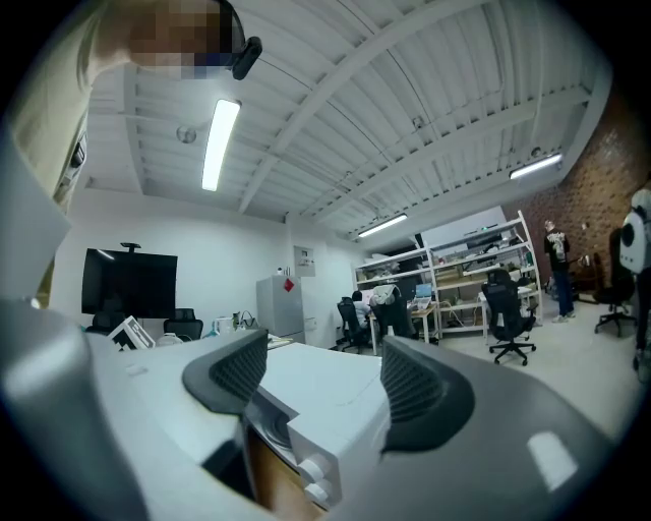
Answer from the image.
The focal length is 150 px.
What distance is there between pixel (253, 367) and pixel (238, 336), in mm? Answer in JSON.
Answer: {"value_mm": 22}
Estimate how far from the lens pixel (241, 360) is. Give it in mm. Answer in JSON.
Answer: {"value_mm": 66}
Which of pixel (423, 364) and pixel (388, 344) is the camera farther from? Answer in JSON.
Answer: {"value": "pixel (388, 344)"}
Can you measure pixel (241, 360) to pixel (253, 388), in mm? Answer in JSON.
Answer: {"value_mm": 24}
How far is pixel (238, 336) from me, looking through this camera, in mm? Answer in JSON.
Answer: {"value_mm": 76}
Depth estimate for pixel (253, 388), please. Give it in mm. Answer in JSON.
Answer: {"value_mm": 70}
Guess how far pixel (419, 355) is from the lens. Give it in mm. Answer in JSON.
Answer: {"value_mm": 65}
